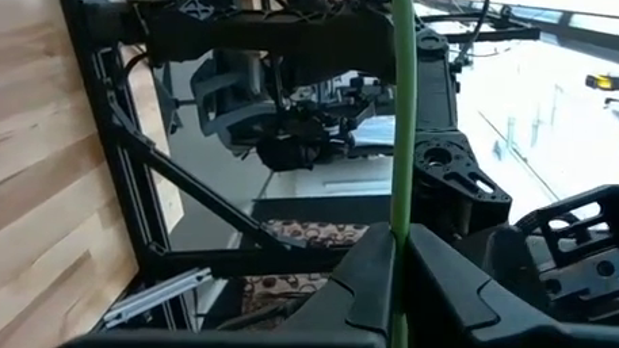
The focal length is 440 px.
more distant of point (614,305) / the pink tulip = no pink tulip visible
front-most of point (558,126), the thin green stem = the thin green stem
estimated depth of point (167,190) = 0.78 m
